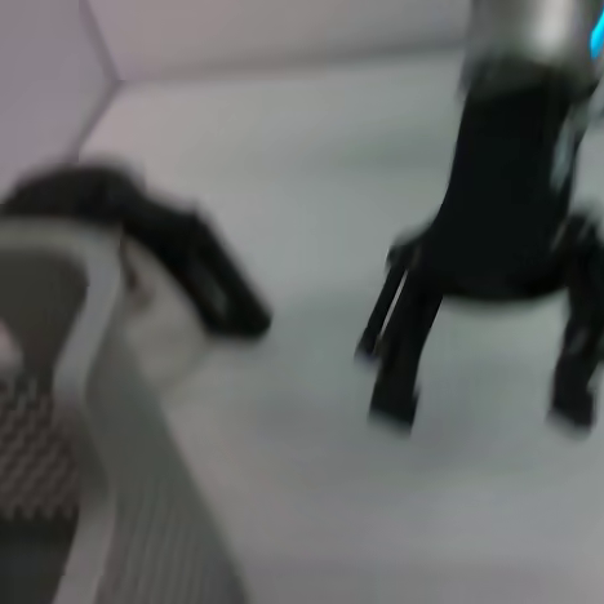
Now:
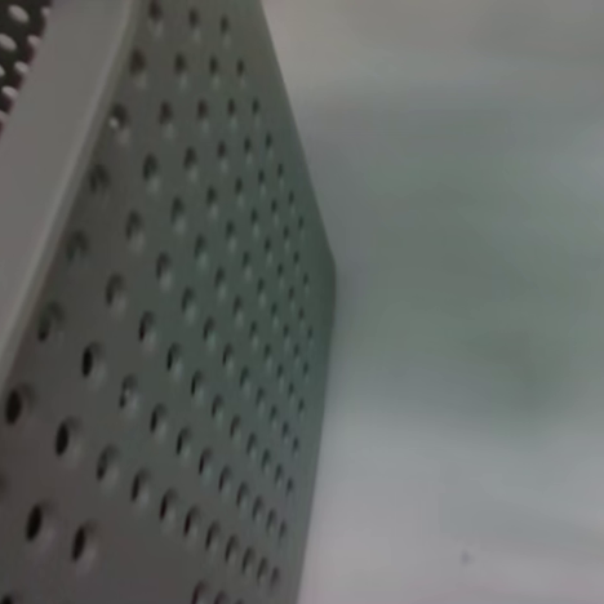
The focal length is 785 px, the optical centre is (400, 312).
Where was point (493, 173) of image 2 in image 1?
[362, 517]
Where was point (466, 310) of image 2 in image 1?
out of view
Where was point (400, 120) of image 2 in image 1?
[299, 482]
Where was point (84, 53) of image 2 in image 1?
[99, 552]
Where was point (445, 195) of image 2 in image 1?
[329, 537]
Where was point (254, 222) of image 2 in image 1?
[184, 593]
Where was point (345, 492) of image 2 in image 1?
out of view
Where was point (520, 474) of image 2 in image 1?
out of view
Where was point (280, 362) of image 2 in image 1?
out of view
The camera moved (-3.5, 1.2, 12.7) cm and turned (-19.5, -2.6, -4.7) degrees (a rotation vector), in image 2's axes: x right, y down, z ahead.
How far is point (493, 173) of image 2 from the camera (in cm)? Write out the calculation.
Match in image 1: (362, 517)
Lens distortion: small
Corrected for the turn = (362, 517) rotated by (19.5, 2.6, 4.7) degrees = (393, 243)
Parallax in x = 393 - 493 = -100 px
Pixels from centre = 393 - 400 = -7 px
Depth = (focal length * move right - pixels from centre * move ahead) / parallax = (785 * (-3.5) - (-7) * 12.7) / (-100) = (-2747.5 - (-88.9)) / (-100) = -2658.6 / (-100) = 26.6 cm
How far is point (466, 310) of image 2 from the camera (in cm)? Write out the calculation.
Match in image 1: out of view, so can't triangulate
Depth: about 24.1 cm
